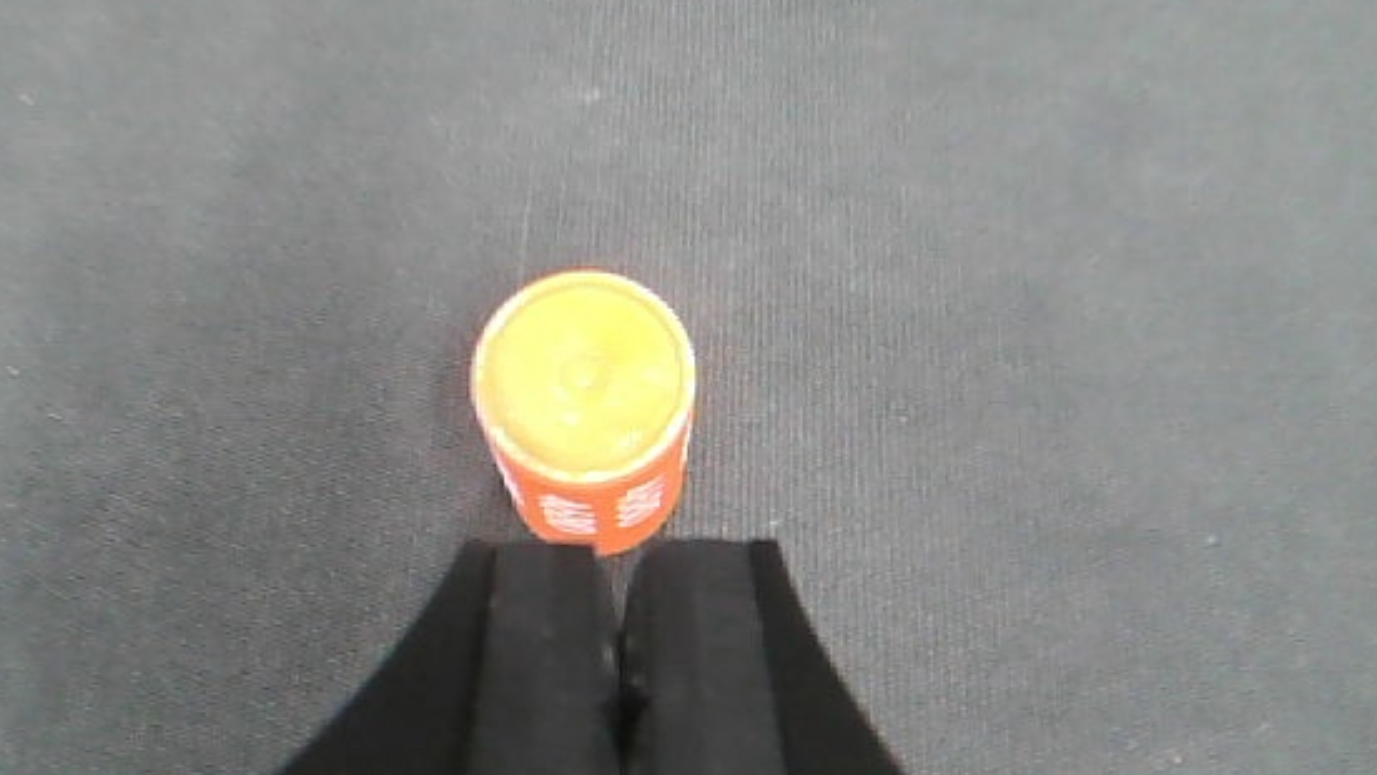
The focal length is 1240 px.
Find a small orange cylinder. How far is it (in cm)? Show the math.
Location: (585, 357)
Opposite edges: (477, 412), (691, 412)
Size in the image = 691 − 477 = 214 px
True size ≈ 4.4 cm
Distance = focal length × true size ÷ size in the image = 1240 × 4.4 ÷ 214 = 25.5 cm
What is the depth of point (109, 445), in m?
0.331
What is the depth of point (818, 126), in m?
0.362
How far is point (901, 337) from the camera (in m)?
0.334
